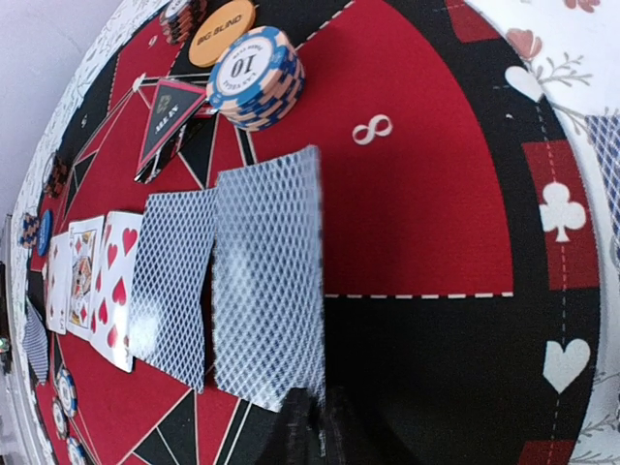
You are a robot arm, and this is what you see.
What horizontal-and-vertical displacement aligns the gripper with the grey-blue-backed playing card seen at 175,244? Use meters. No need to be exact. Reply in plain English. Needs 0.06 metres to the left and 0.02 metres up to point at the grey-blue-backed playing card seen at 175,244.
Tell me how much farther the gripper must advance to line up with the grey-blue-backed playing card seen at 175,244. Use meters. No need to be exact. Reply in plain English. The grey-blue-backed playing card seen at 175,244: 0.06 metres.
